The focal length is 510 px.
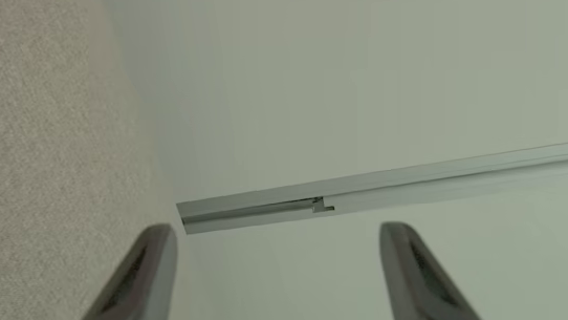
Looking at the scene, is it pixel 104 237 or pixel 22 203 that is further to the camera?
pixel 104 237

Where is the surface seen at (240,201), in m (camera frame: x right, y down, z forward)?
(-0.068, 0.068, 0.817)

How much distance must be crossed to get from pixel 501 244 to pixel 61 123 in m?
0.76

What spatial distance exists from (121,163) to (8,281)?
148mm

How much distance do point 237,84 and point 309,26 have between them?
0.13m

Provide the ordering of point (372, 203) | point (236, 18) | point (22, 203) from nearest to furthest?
1. point (22, 203)
2. point (236, 18)
3. point (372, 203)

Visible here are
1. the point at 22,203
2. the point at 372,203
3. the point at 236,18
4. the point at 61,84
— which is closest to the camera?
the point at 22,203

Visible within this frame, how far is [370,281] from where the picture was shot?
884 mm

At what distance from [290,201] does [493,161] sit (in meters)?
0.32

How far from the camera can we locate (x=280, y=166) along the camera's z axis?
2.579ft

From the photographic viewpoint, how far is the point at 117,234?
1.046ft

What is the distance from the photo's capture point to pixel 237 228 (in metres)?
0.85

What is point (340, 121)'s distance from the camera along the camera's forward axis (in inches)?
29.61

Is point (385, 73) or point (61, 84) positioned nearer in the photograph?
point (61, 84)

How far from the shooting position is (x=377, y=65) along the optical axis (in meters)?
0.72

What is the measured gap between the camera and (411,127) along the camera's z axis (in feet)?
2.48

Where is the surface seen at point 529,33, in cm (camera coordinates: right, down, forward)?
(32.8, -16.9, 69.2)

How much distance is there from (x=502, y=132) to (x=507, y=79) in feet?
0.26

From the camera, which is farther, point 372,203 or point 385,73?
point 372,203

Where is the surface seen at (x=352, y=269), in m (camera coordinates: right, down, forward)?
(0.120, 0.189, 0.877)

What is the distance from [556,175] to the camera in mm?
781

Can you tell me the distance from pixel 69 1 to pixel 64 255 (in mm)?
164

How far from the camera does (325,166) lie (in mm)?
785
